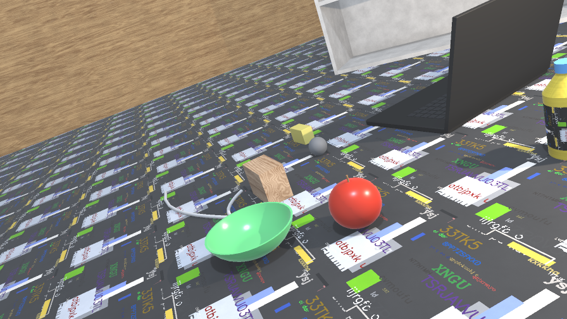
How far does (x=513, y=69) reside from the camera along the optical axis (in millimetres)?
846

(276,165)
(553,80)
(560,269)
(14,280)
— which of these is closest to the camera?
(560,269)

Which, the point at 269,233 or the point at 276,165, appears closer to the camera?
the point at 269,233

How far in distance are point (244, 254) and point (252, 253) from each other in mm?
10

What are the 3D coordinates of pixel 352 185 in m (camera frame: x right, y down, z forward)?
(0.094, 0.036, 0.577)

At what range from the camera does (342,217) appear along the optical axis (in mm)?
574

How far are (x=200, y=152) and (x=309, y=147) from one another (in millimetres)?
448

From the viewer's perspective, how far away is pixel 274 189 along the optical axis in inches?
29.58

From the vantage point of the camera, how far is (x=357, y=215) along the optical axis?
1.855 ft

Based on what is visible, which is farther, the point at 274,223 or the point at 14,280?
the point at 14,280

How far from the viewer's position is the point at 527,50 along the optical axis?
2.777 ft

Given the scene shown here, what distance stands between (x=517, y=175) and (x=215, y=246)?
447 millimetres

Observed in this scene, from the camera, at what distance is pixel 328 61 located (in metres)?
1.986

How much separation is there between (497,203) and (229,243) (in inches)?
15.16

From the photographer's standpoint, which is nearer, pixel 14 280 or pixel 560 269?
pixel 560 269

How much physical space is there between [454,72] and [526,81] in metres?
0.274

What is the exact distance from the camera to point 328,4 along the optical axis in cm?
163.3

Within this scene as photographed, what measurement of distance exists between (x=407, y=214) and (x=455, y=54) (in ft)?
0.993

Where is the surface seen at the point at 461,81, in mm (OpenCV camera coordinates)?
(317, -139, 755)

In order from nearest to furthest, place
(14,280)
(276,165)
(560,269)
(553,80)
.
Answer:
(560,269)
(553,80)
(276,165)
(14,280)

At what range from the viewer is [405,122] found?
2.936 feet

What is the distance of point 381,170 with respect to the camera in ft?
2.453

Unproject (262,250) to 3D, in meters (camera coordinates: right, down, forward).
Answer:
(-0.029, 0.124, 0.577)
